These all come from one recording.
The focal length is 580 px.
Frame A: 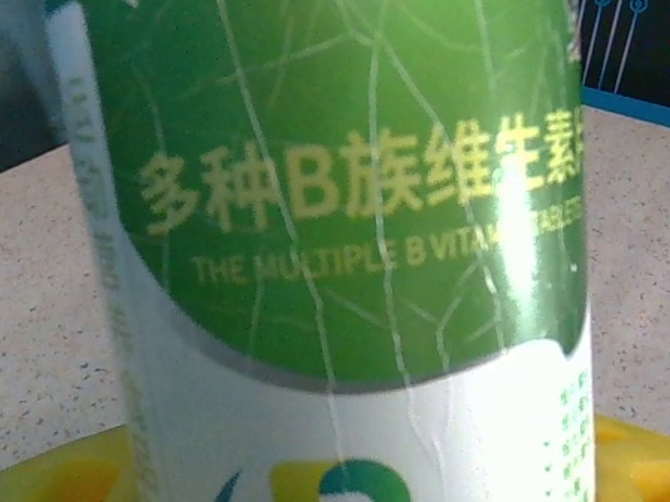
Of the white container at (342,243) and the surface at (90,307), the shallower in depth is the white container at (342,243).
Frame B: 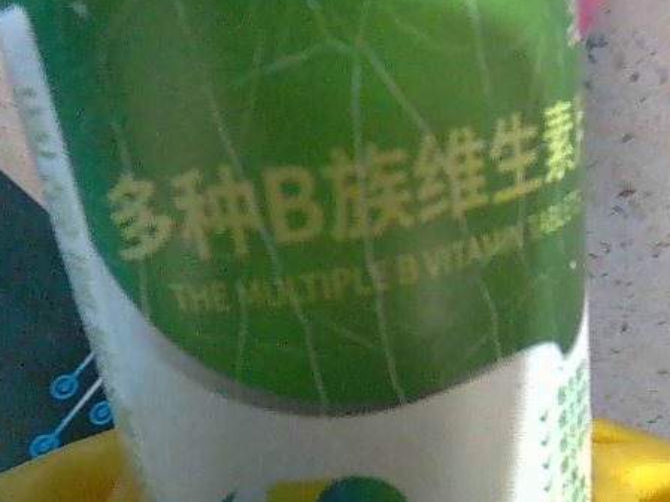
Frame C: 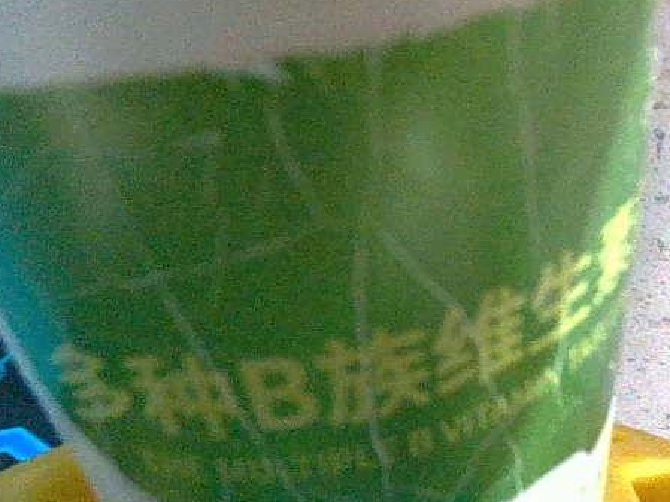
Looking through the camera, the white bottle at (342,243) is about 3.9cm away.
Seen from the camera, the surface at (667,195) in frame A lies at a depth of 44.9cm.
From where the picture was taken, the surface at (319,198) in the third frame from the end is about 4.5cm away.
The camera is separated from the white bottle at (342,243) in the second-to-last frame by 4.2cm.
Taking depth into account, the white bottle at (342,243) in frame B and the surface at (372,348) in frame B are 0.8cm apart.
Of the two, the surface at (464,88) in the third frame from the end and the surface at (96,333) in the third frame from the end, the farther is the surface at (96,333) in the third frame from the end.
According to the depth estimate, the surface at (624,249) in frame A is 40.0cm from the camera.
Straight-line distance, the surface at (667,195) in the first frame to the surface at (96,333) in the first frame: 43.3cm.
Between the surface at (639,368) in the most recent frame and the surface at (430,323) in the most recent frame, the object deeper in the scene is the surface at (639,368) in the most recent frame.
